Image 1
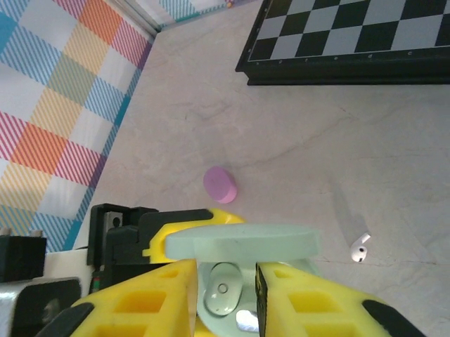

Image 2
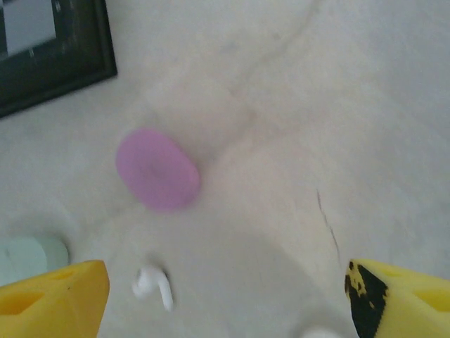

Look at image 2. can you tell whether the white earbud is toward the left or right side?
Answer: left
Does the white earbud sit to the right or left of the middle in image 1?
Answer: right
